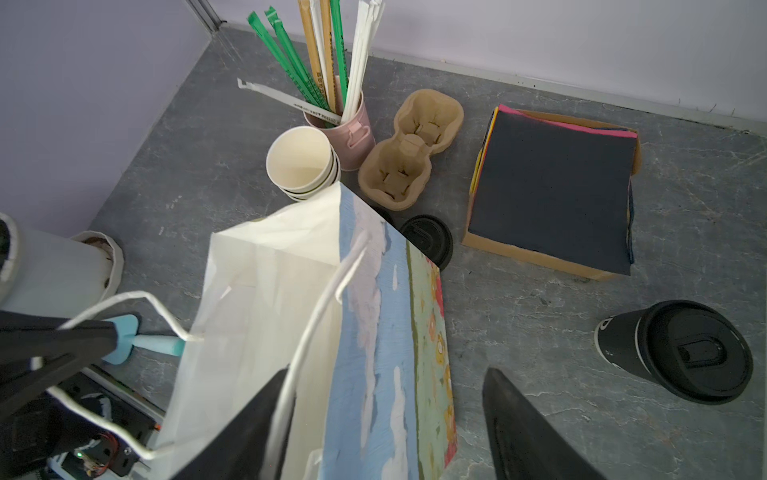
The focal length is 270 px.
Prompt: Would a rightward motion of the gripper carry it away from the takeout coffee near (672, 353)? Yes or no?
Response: no

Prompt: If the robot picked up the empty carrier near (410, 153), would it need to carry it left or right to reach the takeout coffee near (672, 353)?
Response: right

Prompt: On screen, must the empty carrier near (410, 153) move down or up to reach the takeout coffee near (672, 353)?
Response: down

